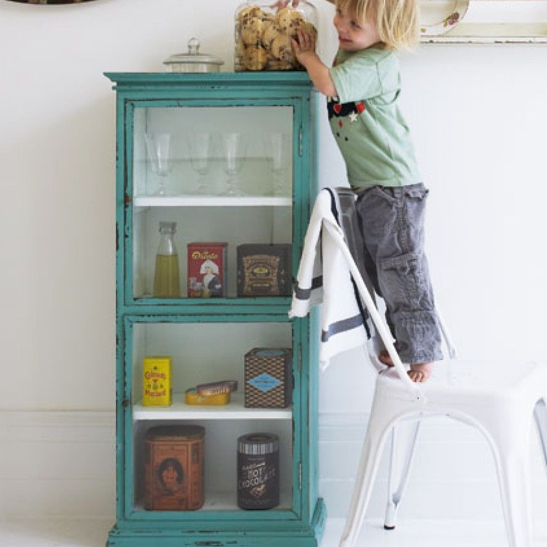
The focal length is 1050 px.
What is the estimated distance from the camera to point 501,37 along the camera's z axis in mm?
2841

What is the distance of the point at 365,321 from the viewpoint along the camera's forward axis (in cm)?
257

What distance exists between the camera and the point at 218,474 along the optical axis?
8.95 ft

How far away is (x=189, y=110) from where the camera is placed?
2626mm

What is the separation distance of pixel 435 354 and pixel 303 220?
466mm

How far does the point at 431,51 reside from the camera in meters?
2.89

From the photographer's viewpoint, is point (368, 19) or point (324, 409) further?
point (324, 409)

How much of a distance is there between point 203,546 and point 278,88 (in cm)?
117

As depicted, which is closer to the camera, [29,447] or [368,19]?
[368,19]

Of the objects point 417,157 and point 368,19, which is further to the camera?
point 417,157

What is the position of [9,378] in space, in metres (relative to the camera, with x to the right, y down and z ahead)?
(-0.76, 0.30, 2.99)

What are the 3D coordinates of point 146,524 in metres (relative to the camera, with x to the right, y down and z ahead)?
(-0.33, 0.65, 2.69)

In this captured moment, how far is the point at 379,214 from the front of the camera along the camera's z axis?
254cm

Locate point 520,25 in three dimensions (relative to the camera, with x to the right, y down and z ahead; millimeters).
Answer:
(671, -673, 2845)

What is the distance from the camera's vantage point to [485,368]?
102 inches

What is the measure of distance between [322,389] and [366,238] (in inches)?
23.1

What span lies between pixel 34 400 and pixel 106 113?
84 cm

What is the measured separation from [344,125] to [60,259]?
93cm

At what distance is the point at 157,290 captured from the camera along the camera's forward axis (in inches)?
105

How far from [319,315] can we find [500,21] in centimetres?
95

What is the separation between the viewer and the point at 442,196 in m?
2.92
